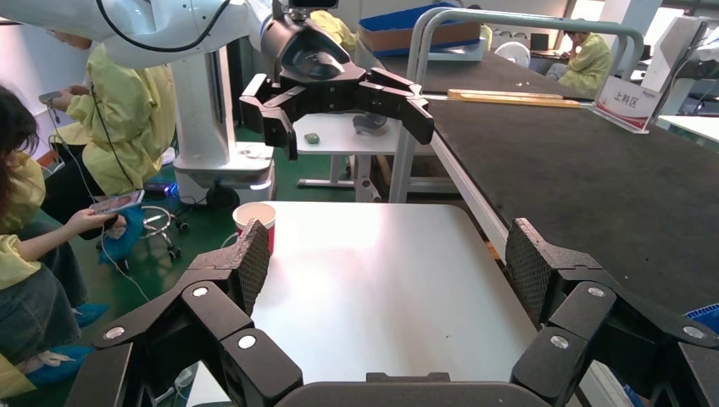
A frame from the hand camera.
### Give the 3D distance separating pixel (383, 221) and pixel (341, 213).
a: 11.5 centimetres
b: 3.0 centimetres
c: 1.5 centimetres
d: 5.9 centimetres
a

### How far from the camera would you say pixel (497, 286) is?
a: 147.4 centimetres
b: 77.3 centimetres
b

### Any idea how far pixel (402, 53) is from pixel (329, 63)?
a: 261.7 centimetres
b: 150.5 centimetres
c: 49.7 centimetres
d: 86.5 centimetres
b

